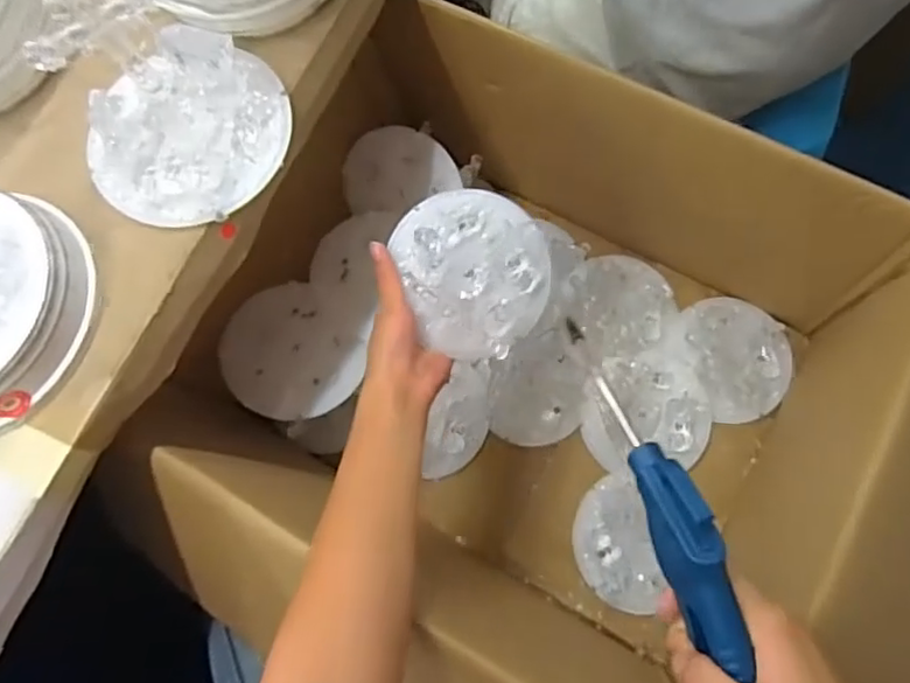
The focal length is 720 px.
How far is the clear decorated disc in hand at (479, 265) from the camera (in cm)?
55.8
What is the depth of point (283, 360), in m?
0.635
